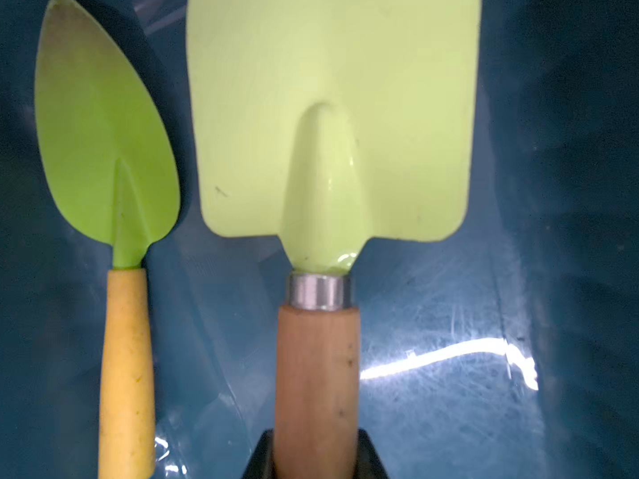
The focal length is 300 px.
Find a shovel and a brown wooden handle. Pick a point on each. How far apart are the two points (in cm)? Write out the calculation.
Shovel: pixel (107, 157), depth ≈ 14.3 cm
Brown wooden handle: pixel (315, 437), depth ≈ 7.2 cm
Gap in the image plane ≈ 13.1 cm
Depth gap = 14.3 - 7.2 = 7.1 cm
Straight-line distance = sqrt(gap in the image plane^2 + depth gap^2) = sqrt(13.1^2 + 7.1^2) = 14.9 cm
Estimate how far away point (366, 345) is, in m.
0.15
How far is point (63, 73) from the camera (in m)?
0.13
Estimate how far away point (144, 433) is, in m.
0.15
